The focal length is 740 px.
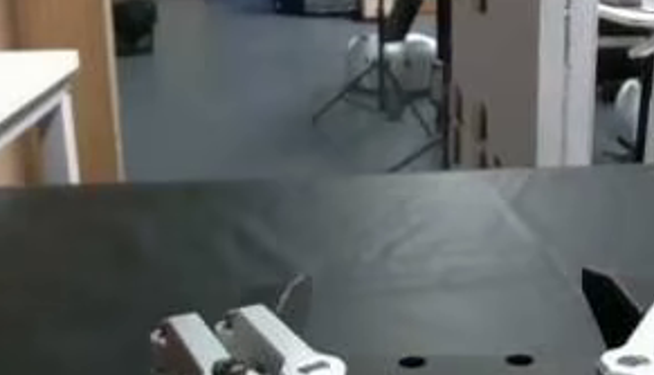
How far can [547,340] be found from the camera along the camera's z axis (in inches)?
15.63

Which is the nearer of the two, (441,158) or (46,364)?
(46,364)

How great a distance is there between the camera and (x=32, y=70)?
3.555 feet

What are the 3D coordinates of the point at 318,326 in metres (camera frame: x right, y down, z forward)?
(-0.003, 0.076, 0.423)

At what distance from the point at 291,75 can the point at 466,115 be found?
2707 millimetres

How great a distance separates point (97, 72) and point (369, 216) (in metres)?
1.69

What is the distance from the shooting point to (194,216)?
0.56m

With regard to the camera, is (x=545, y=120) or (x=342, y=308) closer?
(x=342, y=308)

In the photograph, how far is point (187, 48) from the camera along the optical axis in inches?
206.80

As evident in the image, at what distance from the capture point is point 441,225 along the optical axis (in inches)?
20.94

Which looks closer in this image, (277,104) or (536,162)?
(536,162)

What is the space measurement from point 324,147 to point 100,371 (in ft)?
9.48

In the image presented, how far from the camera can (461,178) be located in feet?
2.01

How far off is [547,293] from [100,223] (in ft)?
1.04

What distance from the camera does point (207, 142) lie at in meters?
3.39

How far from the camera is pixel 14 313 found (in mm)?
451

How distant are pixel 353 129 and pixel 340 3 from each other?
10.624ft

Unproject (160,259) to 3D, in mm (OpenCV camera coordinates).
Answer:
(-106, 45, 506)

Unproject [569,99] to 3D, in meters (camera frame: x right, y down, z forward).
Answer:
(0.454, -0.162, 1.328)

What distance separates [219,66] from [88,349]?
4.43 m

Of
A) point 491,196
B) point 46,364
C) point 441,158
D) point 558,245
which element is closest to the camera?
point 46,364

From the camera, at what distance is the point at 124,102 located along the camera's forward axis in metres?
4.01

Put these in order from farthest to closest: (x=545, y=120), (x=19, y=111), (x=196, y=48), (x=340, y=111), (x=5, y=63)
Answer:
1. (x=196, y=48)
2. (x=340, y=111)
3. (x=545, y=120)
4. (x=5, y=63)
5. (x=19, y=111)
